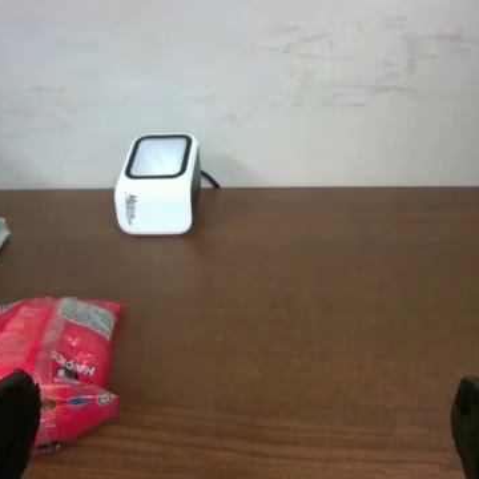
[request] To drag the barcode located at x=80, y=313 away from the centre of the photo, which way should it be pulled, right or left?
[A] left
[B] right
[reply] [A]
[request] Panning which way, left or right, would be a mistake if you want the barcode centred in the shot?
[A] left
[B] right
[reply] [B]
